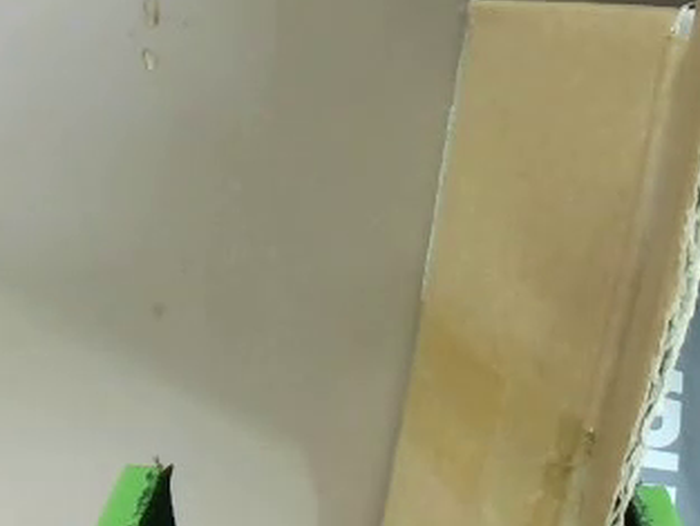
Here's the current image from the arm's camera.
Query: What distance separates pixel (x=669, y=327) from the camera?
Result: I'd estimate 5.8 inches.
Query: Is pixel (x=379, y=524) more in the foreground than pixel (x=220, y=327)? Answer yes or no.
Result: no
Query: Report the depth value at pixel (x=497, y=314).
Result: Roughly 8.8 inches.
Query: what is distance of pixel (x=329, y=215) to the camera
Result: Around 10.6 inches.
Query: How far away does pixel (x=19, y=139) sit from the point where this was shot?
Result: 8.8 inches from the camera.
